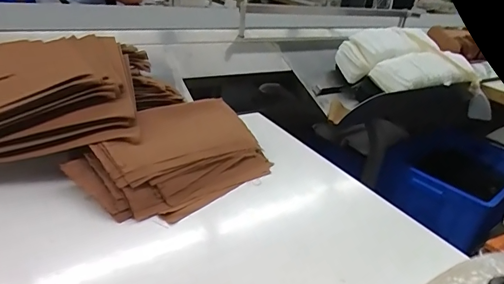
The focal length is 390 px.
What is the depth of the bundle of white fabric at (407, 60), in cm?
116.7
